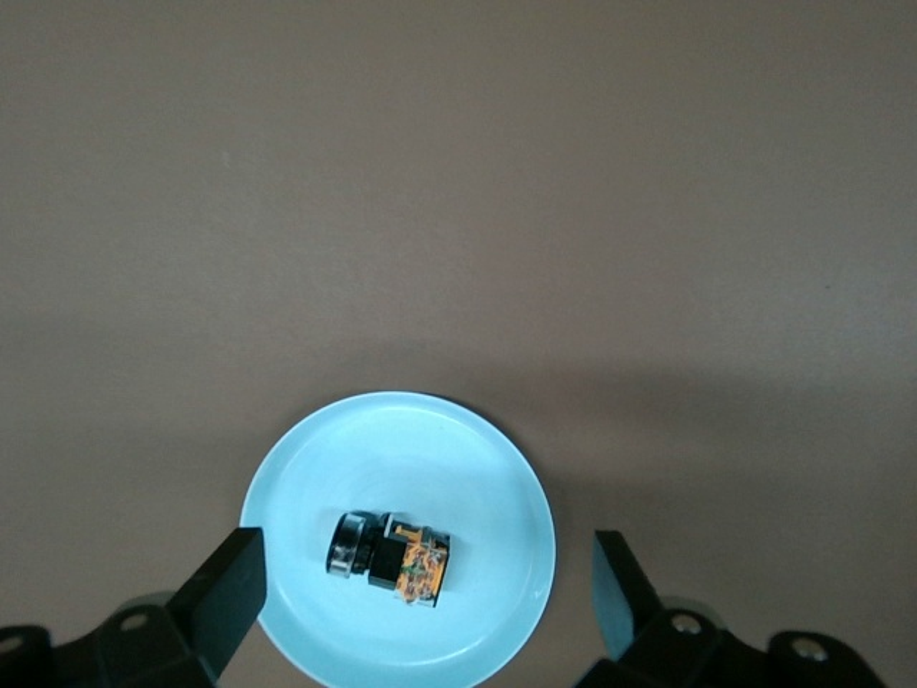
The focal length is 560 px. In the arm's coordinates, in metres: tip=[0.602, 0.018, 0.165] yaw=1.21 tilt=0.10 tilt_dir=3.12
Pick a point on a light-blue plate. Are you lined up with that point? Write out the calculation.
Light-blue plate: pixel (416, 457)
Spot straight below the gripper: (456, 455)
Gap right in the image ≈ -0.025 m
Gap up in the image ≈ -0.001 m
Image right, in the arm's axes = (cos(yaw), sin(yaw)) = (cos(1.21), sin(1.21)) = (0.353, 0.936)
Image up, in the arm's axes = (-sin(yaw), cos(yaw)) = (-0.936, 0.353)
Move = gap right * image right + gap up * image up = -0.025 * (0.353, 0.936) + (-0.001) * (-0.936, 0.353) = (-0.008, -0.024) m
Goal = tip + move = (0.602, 0.018) + (-0.008, -0.024) = (0.594, -0.006) m
Length of the move = sqrt((-0.008)^2 + (-0.024)^2) = 0.025 m
Lined up (within 0.02 m)? 0.025 >= 0.02, so no
